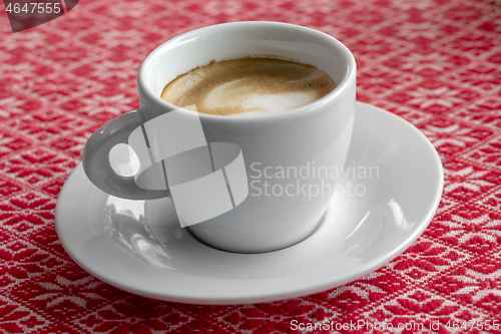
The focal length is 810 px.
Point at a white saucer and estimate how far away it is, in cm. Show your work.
Position in the image: (267, 275)
Edges: (80, 263), (438, 197)
Span in the image = √((438 - 80)² + (263 - 197)²) = 364 px
Physical span ≈ 13.6 cm
Depth = focal length × physical span / span in the image = 810 × 13.6 / 364 = 30.3 cm
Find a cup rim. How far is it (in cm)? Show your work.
Position in the image: (258, 117)
Edges: (137, 75), (356, 71)
Span in the image = √((356 - 137)² + (75 - 71)²) = 219 px
Physical span ≈ 7.9 cm
Depth = focal length × physical span / span in the image = 810 × 7.9 / 219 = 29.2 cm
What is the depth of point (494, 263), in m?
0.306
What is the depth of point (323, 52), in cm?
32.3
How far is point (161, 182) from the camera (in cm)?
31.0
